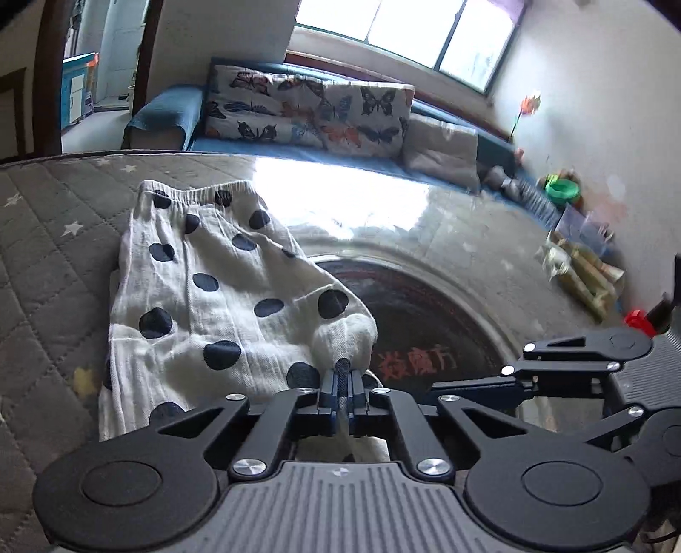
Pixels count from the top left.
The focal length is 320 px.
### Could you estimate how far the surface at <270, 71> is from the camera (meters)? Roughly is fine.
1.50 m

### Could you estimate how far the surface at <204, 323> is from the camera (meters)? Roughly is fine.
0.20 m

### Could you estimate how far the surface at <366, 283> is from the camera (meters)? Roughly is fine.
0.32 m

